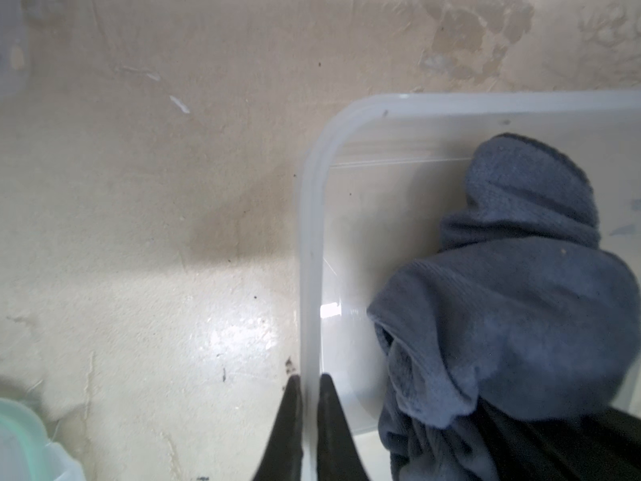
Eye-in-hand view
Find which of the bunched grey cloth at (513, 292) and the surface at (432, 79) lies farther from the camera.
The surface at (432, 79).
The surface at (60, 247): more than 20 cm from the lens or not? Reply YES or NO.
NO.
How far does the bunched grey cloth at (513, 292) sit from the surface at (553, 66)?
About 13.2 cm.
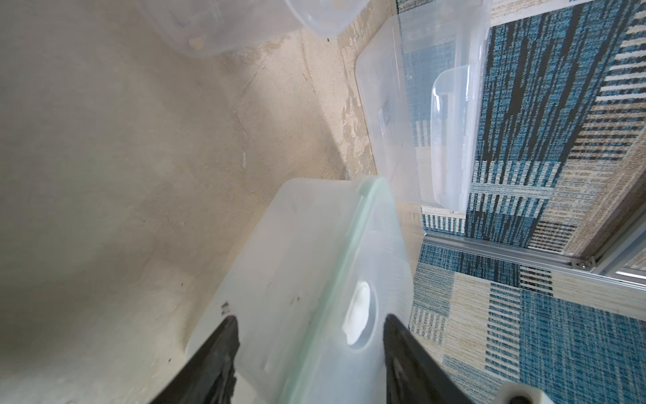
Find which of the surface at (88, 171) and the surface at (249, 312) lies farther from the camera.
The surface at (249, 312).
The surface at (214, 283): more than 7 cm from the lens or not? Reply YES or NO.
YES.
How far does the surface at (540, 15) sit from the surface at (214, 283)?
About 47.4 cm.
